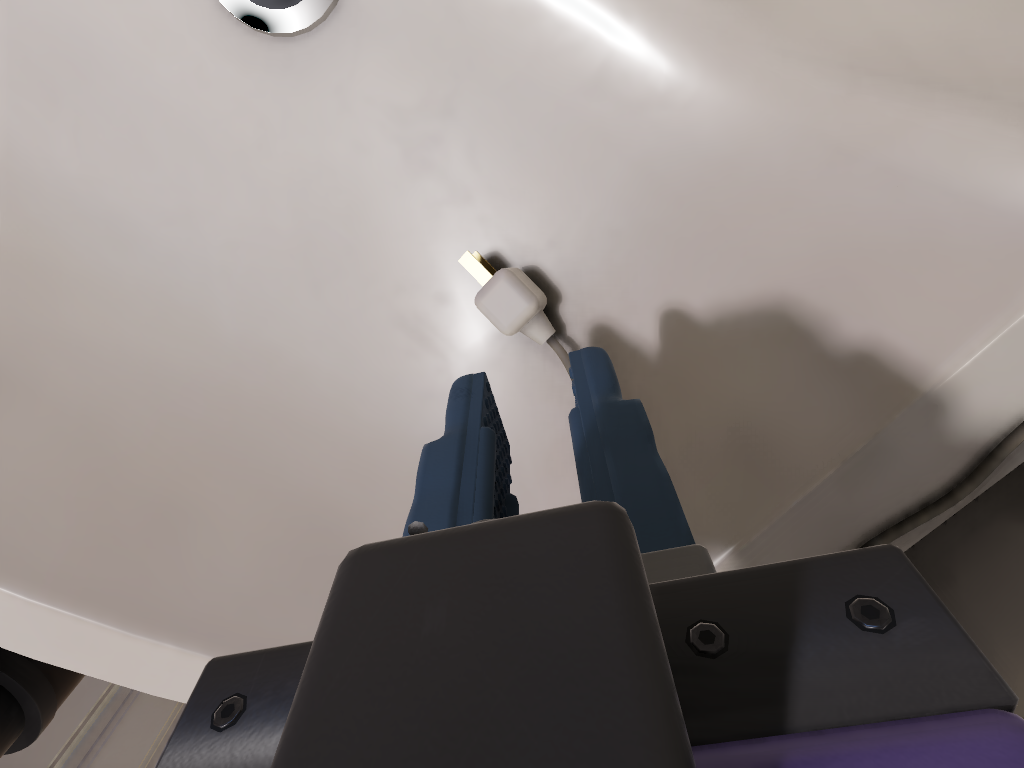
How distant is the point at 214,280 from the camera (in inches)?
10.02

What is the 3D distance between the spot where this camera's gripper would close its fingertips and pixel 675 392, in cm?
8.7

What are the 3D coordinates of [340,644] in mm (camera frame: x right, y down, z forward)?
(-15, 23, 48)

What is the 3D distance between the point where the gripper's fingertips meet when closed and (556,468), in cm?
9.7

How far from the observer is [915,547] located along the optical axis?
251 mm

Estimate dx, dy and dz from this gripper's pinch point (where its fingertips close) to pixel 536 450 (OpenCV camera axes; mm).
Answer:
(4, 26, 95)

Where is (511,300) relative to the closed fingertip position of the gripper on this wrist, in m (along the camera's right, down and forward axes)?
(-0.008, -0.039, 0.065)

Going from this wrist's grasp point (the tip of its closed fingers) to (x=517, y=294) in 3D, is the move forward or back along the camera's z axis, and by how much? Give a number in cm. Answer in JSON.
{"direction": "forward", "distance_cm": 6.4}

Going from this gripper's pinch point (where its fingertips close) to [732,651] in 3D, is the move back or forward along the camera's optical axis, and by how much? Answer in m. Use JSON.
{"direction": "back", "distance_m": 0.098}

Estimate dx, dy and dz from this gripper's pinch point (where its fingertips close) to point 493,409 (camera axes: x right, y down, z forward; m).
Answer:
(-0.012, 0.002, -0.009)

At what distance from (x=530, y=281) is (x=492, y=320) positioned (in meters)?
0.027

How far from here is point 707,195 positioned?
0.719 ft

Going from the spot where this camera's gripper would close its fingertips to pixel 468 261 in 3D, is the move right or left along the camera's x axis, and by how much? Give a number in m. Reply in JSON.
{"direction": "left", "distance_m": 0.026}

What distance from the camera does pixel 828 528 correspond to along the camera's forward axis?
0.196 meters

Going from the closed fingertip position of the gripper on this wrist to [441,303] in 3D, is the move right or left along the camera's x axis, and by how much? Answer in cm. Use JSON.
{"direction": "left", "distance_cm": 4.1}

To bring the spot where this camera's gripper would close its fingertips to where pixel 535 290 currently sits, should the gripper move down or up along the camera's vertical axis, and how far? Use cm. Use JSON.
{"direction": "up", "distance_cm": 4.5}

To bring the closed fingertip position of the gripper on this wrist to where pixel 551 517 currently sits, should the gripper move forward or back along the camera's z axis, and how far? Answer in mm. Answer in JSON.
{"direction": "back", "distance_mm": 104}

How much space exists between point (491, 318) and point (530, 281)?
0.027m

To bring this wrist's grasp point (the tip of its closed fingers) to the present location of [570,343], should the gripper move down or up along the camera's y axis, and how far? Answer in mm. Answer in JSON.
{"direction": "up", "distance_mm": 23}

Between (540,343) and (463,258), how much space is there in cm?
4.9
